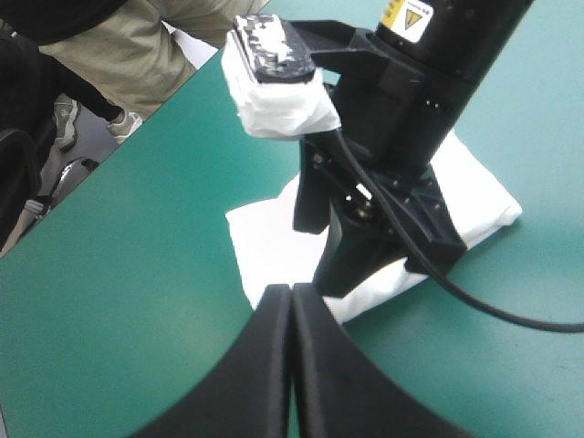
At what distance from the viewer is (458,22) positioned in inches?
7.70

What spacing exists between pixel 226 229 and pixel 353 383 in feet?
1.513

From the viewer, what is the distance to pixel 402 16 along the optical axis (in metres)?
0.212

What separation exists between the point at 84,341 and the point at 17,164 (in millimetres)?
998

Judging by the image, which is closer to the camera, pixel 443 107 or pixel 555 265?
pixel 443 107

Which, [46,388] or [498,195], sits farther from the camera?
[46,388]

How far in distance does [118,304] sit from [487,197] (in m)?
0.432

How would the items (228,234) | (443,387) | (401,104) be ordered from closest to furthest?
(401,104) < (443,387) < (228,234)

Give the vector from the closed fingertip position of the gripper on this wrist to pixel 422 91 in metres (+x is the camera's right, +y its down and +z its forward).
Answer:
(0.061, -0.081, 0.091)

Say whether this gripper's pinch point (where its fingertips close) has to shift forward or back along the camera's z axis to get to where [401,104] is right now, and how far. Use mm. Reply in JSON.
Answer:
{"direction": "forward", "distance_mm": 95}

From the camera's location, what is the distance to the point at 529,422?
334 millimetres

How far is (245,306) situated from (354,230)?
277 millimetres

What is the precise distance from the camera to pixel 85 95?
169.7cm

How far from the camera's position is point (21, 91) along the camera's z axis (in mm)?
1387

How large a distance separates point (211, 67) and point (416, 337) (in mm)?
465

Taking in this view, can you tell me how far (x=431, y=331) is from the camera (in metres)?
0.387

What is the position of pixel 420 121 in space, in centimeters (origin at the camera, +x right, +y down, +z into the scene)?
(6.4, -3.6, 22.0)

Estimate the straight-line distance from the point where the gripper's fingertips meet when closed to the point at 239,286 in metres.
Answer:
0.377

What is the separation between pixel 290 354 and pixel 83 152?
217.3cm

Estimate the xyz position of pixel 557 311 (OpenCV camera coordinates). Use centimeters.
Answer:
(20.8, 8.9, 35.3)

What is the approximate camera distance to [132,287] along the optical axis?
552 millimetres

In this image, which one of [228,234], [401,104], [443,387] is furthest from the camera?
[228,234]

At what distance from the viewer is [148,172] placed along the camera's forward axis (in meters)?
0.626

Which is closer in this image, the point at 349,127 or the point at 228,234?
the point at 349,127

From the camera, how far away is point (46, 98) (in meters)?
1.467

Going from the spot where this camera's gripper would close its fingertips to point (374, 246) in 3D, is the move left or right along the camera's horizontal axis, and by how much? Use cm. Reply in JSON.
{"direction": "right", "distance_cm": 4.3}

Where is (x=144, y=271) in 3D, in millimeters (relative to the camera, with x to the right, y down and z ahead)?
(-176, 92, 555)
